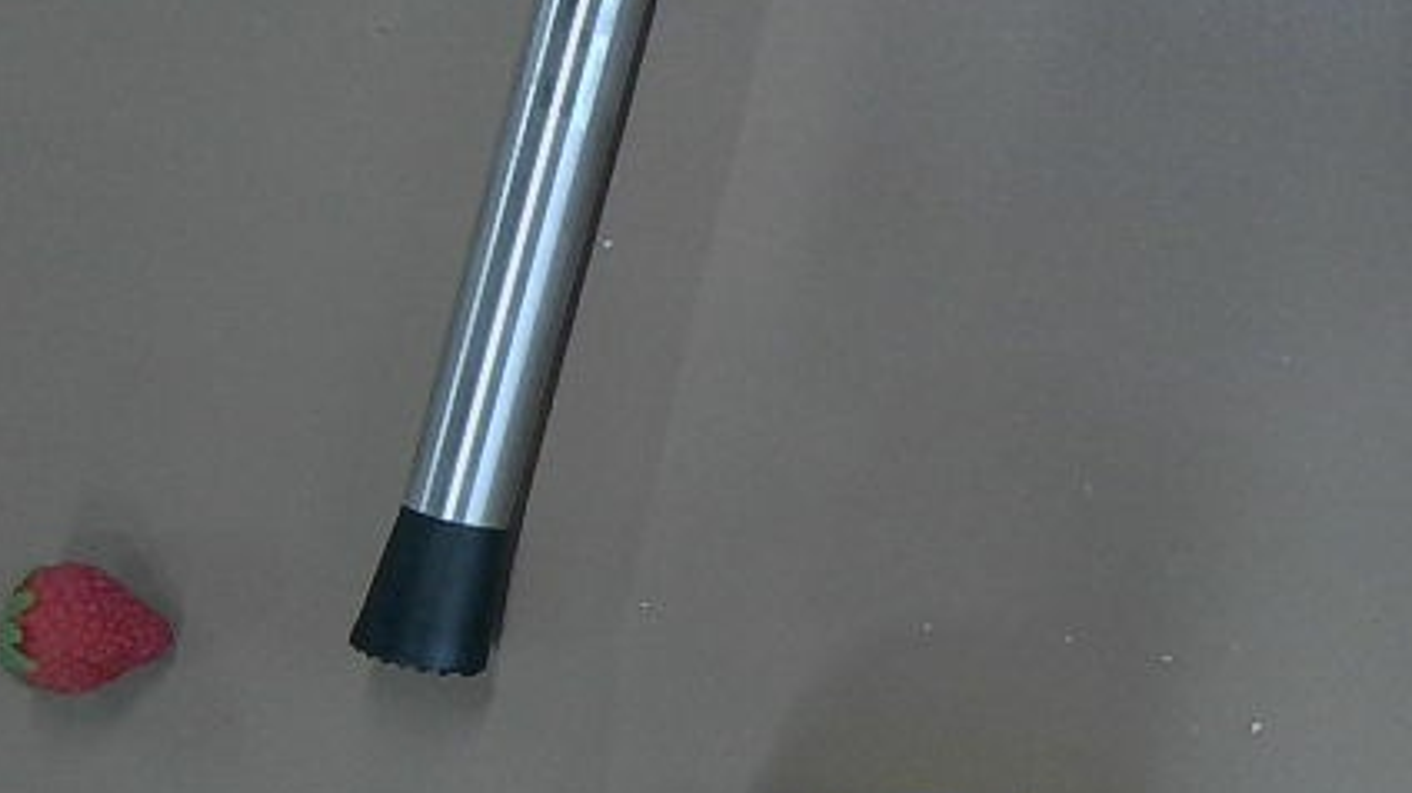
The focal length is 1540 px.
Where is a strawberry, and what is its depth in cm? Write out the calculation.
Location: (74, 631)
Endpoints: (86, 564), (86, 688)
Span in pixels = 688 − 564 = 124 px
Actual span ≈ 3.0 cm
Depth = focal length × actual span / span in pixels = 1540 × 3.0 / 124 = 37.3 cm
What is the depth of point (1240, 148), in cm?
34.8
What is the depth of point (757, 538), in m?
0.367
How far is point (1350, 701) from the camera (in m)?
0.343
